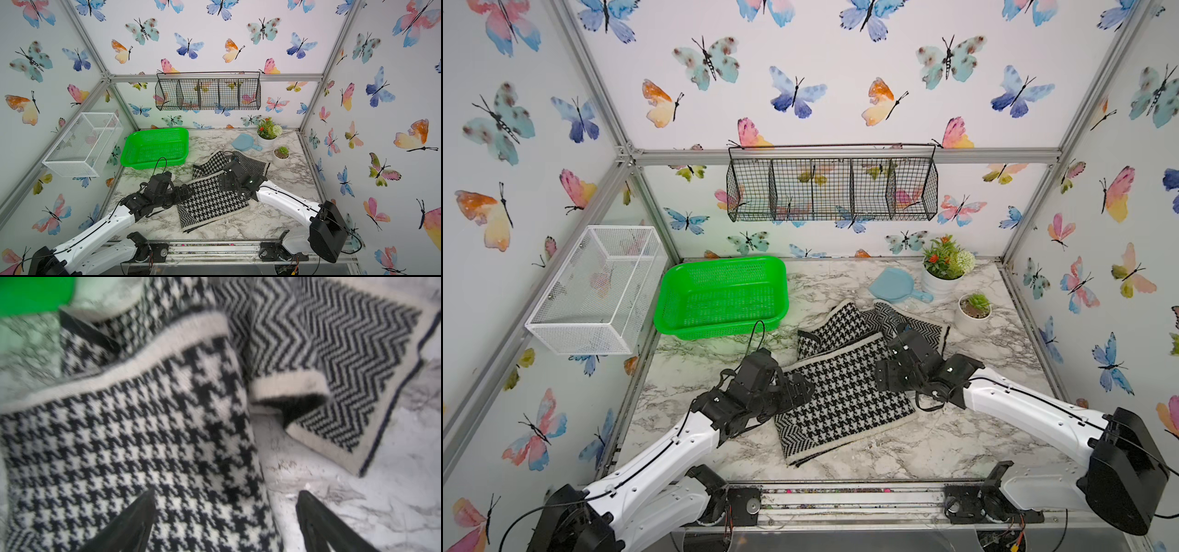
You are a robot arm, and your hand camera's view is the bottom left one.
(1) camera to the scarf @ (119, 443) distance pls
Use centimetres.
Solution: ~16.8 centimetres.
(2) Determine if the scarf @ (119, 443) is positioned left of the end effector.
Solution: Yep.
